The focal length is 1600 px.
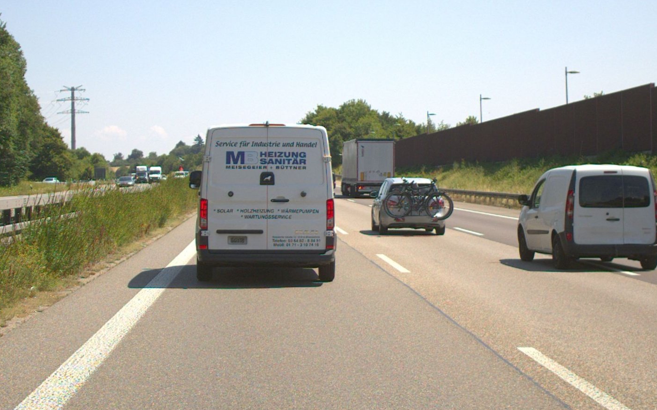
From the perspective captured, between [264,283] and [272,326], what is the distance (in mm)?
6375

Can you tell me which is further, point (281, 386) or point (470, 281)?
point (470, 281)

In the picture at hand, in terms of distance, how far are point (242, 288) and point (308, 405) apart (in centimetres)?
1112

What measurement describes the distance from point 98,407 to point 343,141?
36.4ft

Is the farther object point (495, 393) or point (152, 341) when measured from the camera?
point (152, 341)

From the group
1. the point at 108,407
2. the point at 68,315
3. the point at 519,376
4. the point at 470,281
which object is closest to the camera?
the point at 108,407

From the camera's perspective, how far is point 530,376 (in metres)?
12.6

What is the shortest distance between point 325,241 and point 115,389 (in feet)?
32.7

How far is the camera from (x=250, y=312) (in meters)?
18.0

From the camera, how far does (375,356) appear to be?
13879mm

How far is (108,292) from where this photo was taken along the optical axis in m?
20.8

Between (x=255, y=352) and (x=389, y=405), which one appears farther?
(x=255, y=352)

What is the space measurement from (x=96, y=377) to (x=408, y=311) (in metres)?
6.71

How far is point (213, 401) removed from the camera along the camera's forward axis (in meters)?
11.0

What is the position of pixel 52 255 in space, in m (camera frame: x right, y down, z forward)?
(-3.80, 0.69, 21.88)

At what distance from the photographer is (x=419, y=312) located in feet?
60.1

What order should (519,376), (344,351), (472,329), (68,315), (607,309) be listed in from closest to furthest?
(519,376)
(344,351)
(472,329)
(68,315)
(607,309)

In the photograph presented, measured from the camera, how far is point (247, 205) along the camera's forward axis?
69.6 feet

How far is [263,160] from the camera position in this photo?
21270mm

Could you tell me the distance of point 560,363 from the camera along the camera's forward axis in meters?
13.4

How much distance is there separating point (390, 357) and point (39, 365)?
2.98m

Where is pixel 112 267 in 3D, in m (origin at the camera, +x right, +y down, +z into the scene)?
(-3.63, 1.04, 26.77)

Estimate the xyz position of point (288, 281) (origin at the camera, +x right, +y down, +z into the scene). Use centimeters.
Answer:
(-58, 111, 2337)
